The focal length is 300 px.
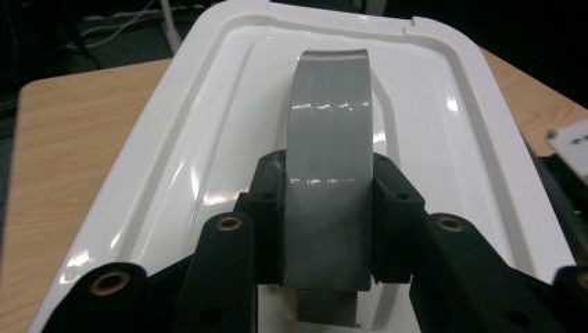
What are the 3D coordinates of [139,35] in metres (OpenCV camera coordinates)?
(-0.894, -0.760, 1.727)

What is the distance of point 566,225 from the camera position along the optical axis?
244 millimetres

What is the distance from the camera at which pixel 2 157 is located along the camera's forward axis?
3.610ft

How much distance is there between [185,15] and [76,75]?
5.507 feet

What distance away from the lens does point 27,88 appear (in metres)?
0.424

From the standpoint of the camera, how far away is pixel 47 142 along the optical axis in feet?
1.185

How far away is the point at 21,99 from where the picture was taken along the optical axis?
1.337 feet

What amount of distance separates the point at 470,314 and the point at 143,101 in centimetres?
45.9

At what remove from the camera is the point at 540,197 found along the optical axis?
0.123 m

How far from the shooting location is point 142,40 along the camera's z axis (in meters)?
1.692

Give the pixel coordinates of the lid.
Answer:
(444, 139)

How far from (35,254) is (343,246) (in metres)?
0.319

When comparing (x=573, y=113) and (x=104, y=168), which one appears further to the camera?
(x=573, y=113)

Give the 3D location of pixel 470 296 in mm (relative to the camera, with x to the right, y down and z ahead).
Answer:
(30, 22, 50)

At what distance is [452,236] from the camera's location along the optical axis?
6.6cm

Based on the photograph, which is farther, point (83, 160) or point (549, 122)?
point (549, 122)

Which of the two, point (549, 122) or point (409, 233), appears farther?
point (549, 122)

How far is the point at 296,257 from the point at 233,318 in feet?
0.124
